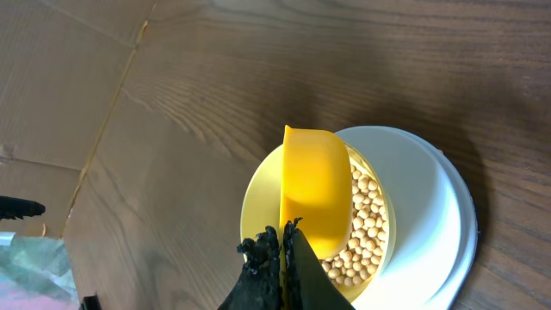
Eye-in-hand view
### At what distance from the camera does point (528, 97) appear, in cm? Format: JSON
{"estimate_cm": 19}

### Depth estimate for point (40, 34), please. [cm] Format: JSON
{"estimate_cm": 66}

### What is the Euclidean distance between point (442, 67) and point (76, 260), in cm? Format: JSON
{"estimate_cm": 84}

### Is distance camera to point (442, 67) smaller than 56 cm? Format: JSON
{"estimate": true}

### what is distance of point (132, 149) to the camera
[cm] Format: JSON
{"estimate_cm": 63}

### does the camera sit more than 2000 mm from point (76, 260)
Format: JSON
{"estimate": false}

